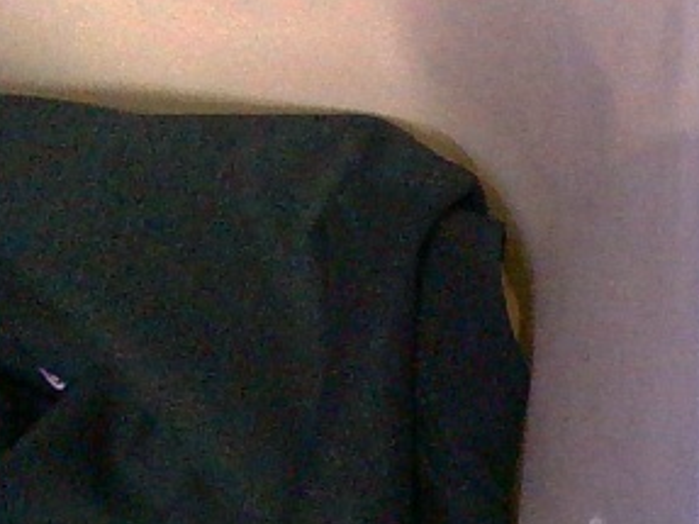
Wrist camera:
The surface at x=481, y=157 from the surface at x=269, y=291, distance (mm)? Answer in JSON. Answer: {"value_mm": 52}
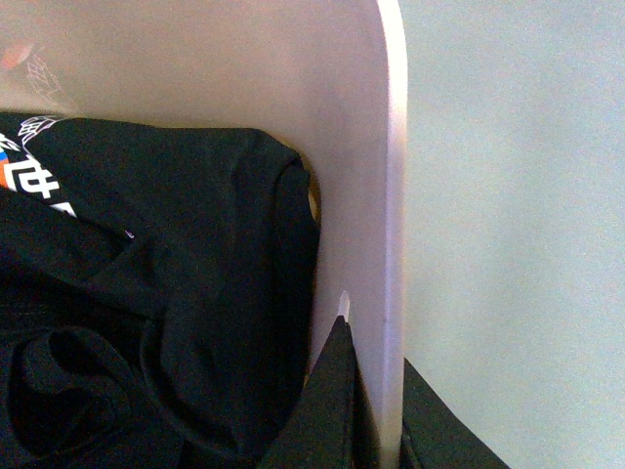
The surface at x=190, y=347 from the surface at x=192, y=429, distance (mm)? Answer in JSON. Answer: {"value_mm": 41}
